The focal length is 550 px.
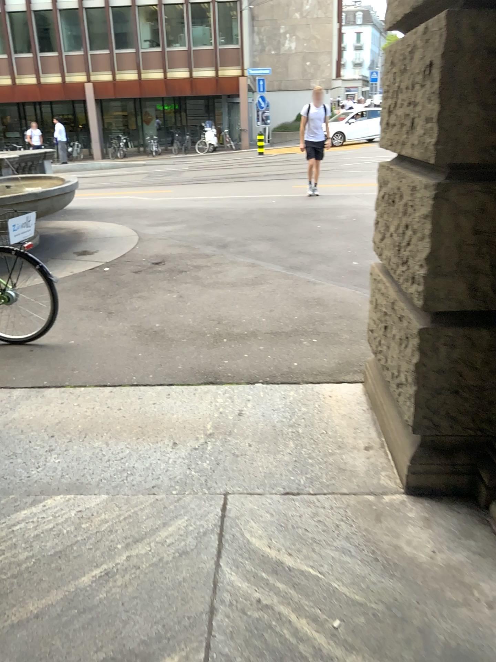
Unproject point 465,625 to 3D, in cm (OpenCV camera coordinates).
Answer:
(65, 90, 165)

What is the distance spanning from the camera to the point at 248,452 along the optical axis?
2574 mm

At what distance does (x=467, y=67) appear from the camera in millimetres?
1725

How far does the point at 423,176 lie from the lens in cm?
200

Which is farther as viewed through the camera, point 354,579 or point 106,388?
point 106,388

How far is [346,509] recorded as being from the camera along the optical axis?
2.15 m

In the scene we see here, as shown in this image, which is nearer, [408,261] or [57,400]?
[408,261]

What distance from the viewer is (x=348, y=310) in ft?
14.6

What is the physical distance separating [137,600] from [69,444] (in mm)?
1086

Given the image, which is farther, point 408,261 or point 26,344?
point 26,344

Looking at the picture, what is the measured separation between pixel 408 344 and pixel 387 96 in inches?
42.0

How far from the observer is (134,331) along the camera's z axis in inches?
163

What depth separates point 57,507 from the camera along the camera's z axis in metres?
2.21

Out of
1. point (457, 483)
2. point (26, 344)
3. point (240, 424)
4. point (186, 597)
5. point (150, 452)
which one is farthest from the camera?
point (26, 344)

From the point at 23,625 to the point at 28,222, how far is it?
2.77 metres

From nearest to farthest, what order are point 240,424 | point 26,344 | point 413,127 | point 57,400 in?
point 413,127 → point 240,424 → point 57,400 → point 26,344

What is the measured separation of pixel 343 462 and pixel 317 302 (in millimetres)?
2332

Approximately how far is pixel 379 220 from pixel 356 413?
39.6 inches

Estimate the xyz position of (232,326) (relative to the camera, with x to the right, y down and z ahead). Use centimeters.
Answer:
(-11, 2, 420)

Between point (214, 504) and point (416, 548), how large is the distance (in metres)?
0.77

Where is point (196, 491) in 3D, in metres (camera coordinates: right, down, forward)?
(-0.21, 0.69, 2.29)

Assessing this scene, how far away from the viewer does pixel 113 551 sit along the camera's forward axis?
77.8 inches

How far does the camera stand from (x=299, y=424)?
281 cm
